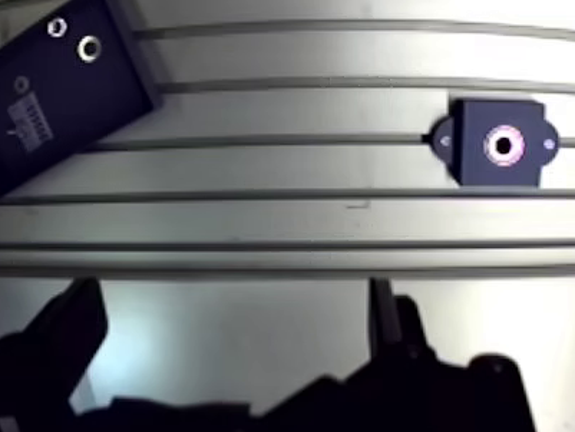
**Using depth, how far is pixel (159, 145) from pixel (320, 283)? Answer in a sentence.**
They're about 19.6 cm apart.

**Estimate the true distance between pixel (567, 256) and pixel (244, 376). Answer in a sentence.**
That's roughly 34.9 cm.

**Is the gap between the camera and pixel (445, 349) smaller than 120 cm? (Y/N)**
Y

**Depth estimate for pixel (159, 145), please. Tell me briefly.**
Estimated at 49.7 cm.

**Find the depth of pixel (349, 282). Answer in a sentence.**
It's roughly 50.7 cm from the lens.

